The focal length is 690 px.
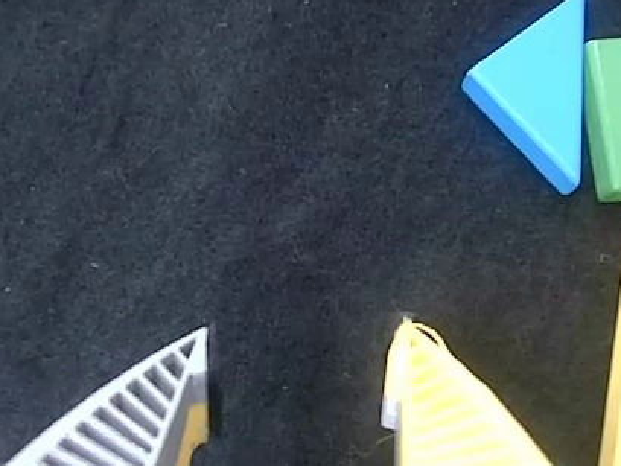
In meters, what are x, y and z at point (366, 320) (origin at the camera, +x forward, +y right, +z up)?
(0.148, 0.012, -0.019)

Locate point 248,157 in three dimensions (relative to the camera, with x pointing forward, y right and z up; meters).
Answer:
(0.157, -0.014, 0.017)

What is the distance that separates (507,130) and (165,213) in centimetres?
7.7

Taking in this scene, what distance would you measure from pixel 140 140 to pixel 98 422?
0.077 m

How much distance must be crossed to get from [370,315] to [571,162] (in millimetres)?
52

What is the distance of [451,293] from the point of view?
15.0 cm

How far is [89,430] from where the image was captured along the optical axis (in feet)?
0.322

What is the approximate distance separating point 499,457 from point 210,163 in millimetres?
88

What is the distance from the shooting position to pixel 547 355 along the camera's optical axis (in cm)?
14.7

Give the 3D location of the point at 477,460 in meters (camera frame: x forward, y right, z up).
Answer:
(0.101, 0.024, -0.032)

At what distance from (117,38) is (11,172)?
0.133ft

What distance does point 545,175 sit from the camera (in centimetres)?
15.3

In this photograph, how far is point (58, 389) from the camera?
0.144 metres

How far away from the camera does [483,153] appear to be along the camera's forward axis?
157mm

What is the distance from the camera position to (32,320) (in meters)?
0.148

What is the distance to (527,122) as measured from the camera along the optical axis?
0.152 meters

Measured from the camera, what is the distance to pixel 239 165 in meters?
0.156

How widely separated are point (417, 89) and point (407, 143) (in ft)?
0.044
